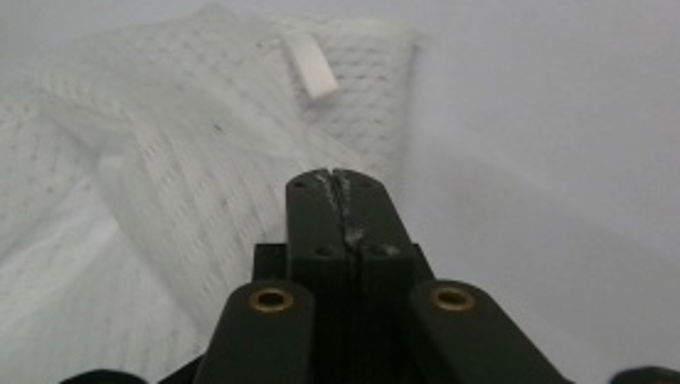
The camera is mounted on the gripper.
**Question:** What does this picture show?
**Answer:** A black gripper with its jaws together is in front of a white mesh item with a small tag, on a pale surface.

**Question:** How far does pixel (570, 249) lie from the point of view of this shot, in meters? Leave out the unit.
**Answer:** 0.164

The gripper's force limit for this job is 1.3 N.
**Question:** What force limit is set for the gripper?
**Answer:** The force limit is 1.3 N.

**Question:** How far is pixel (65, 345) to pixel (415, 380), in meters? Leave out the unit.
**Answer:** 0.136

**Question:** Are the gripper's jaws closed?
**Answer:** Yes, the two jaws are together.

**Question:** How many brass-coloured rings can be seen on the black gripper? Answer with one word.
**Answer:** Two

